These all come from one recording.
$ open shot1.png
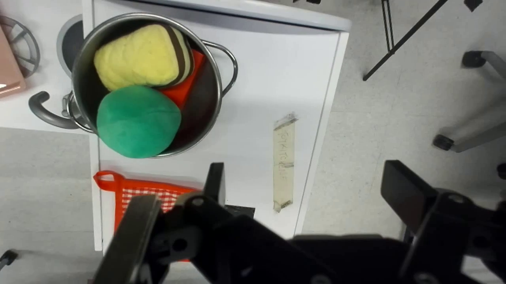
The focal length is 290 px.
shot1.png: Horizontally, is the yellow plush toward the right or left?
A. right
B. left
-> B. left
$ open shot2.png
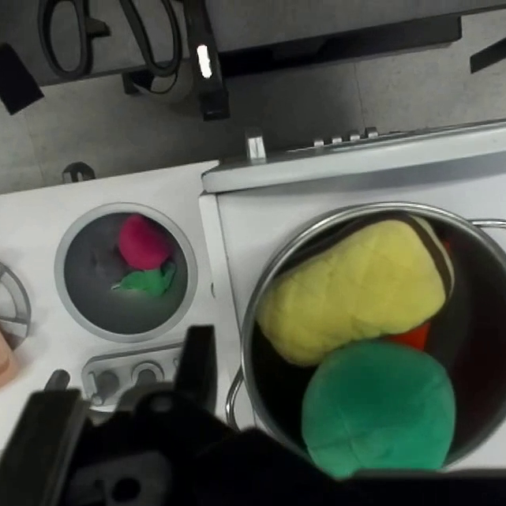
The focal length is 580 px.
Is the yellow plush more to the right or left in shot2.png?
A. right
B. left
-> A. right
